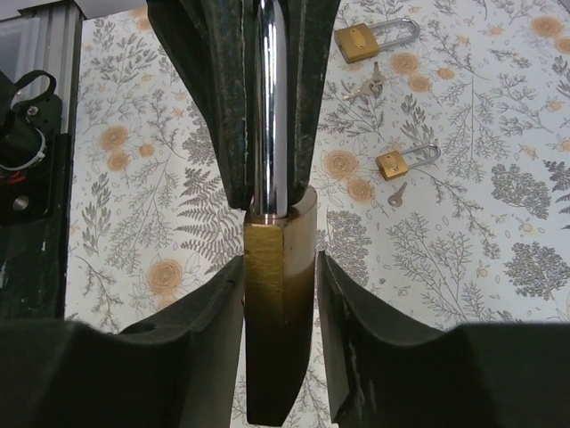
How far does the point at <341, 103> lie from the point of view of this shot?
1: 45.3cm
2: 85.4cm
1
How far does the point at <387, 223> lie from the point of view of this shot?
1: 167.6cm
2: 80.0cm
3: 351.0cm
4: 38.2cm
4
How far does the point at <69, 287> lie from the point of view of this shot?
1: 38.7cm
2: 25.1cm
1
How far does the point at <230, 80> lie from the point of view of this shot?
1: 7.5cm
2: 13.5cm
1
How far does the point at <464, 329> lie from the point of view of this shot?
1: 1.7cm
2: 1.2cm
3: 2.4cm
4: 3.5cm
4
How far does the point at <260, 371> lie from the point of view of this shot?
1: 15.0cm
2: 8.6cm
3: 26.4cm
4: 4.9cm
2
